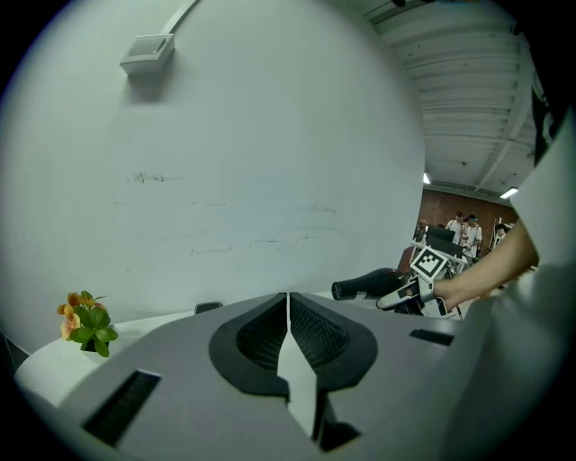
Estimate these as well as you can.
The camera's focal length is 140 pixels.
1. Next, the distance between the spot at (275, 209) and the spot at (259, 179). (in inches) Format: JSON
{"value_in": 3.1}
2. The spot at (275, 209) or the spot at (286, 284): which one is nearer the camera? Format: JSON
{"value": "spot at (275, 209)"}
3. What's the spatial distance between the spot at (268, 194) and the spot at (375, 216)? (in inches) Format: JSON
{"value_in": 20.6}
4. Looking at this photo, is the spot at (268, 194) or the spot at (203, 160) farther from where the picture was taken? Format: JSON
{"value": "spot at (268, 194)"}
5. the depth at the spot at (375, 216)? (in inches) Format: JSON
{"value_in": 22.2}
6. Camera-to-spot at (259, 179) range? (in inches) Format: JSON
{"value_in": 11.0}
